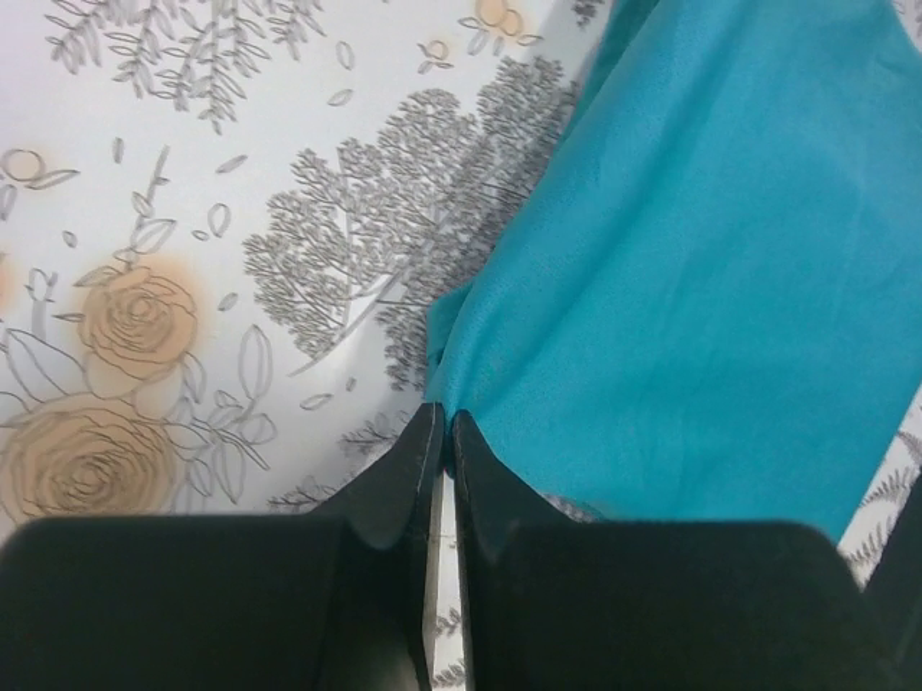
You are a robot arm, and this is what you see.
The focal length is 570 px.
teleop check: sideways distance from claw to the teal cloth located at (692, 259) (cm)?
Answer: Seen from the wrist camera, the teal cloth located at (692, 259) is offset from the fingertips by 8.8 cm to the right.
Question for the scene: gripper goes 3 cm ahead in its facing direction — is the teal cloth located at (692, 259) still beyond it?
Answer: yes
